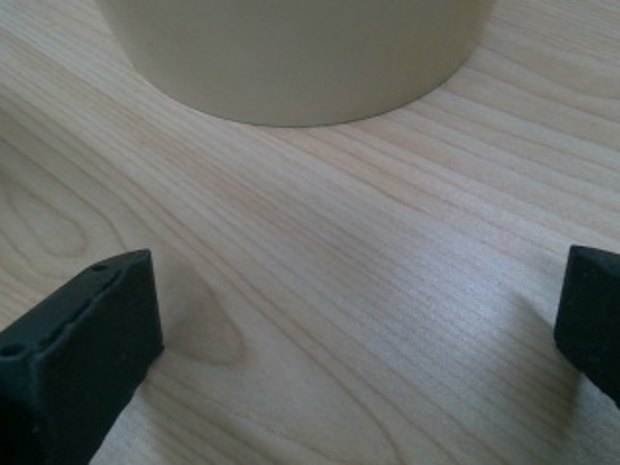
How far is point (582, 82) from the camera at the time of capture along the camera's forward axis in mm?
132

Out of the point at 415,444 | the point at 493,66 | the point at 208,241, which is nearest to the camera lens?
the point at 415,444

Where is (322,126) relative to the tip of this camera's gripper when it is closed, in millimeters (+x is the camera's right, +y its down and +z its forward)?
(-8, -38, 13)

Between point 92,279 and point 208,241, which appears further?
point 208,241

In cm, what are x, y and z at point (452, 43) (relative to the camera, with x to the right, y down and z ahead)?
(4.1, -5.4, 11.8)

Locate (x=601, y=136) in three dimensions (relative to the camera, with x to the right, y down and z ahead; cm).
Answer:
(8.6, -2.8, 12.2)

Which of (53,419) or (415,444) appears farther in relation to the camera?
(415,444)

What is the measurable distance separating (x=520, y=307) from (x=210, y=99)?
100 mm

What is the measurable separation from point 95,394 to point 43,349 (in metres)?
0.01

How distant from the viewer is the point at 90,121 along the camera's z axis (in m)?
0.13

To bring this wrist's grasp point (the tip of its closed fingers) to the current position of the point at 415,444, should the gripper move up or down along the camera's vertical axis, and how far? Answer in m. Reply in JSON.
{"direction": "down", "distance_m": 0.037}

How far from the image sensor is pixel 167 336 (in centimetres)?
9.8

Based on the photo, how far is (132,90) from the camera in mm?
134

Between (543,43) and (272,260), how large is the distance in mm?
119

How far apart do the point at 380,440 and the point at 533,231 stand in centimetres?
6.5

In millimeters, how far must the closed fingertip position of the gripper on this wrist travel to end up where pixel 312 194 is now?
20

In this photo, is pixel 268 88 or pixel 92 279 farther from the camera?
pixel 268 88

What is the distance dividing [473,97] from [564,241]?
5.2 cm

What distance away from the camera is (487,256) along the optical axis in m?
0.10

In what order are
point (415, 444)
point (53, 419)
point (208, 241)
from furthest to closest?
1. point (208, 241)
2. point (415, 444)
3. point (53, 419)

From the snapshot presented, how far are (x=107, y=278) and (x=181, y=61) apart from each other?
0.07 m

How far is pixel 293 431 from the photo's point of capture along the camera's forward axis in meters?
0.09

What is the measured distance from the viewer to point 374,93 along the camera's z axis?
4.66 inches

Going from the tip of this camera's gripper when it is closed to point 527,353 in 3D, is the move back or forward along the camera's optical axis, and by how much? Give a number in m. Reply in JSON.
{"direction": "back", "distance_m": 0.018}

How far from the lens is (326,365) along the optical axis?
0.09 m

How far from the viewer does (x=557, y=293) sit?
0.10 metres

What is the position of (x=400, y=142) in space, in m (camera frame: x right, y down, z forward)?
(0.026, -0.026, 0.122)
